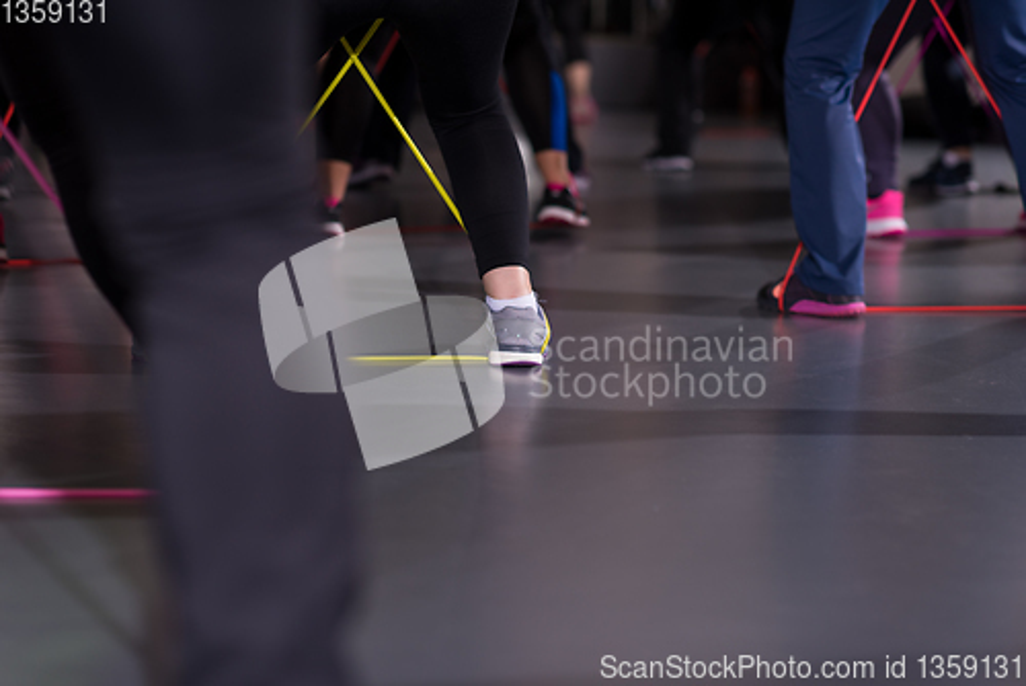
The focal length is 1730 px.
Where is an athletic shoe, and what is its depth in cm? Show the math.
Location: (809, 300)
Opposite edges: (760, 294), (864, 309)
Size in pixels = √((864 − 760)² + (309 − 294)²) = 105 px
Real size ≈ 24.0 cm
Distance from the camera = focal length × real size ÷ size in pixels = 1730 × 24.0 ÷ 105 = 395.4 cm
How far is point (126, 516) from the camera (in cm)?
272.3
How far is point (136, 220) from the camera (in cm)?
222.1
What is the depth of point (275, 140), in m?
2.24
